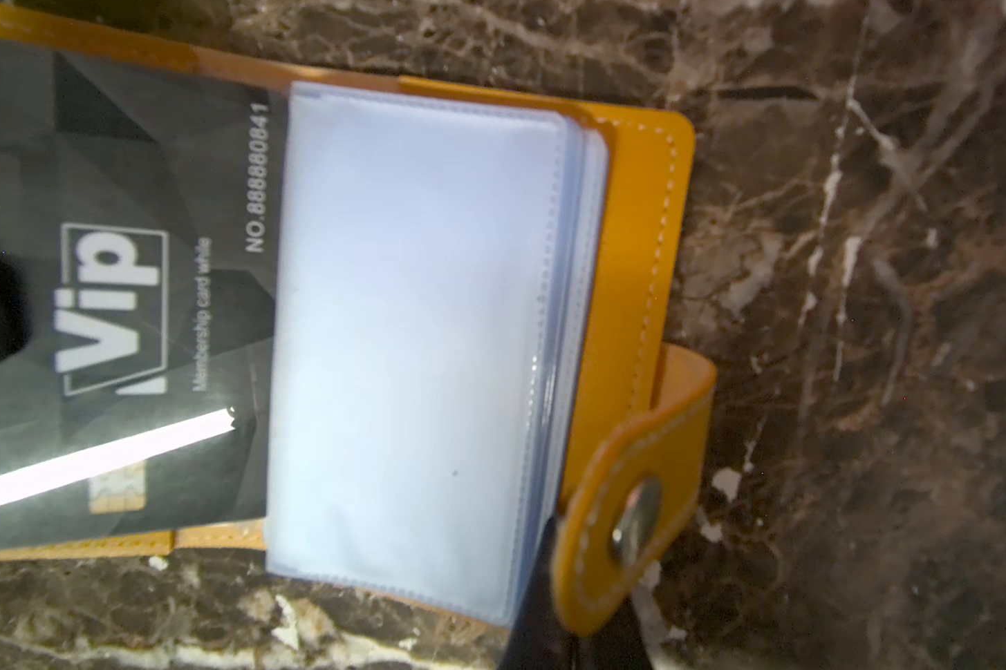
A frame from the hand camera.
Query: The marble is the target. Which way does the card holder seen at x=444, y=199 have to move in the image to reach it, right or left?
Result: right
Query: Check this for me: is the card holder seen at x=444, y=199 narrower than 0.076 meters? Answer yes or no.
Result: Yes.
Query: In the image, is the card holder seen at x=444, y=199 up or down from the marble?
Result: down
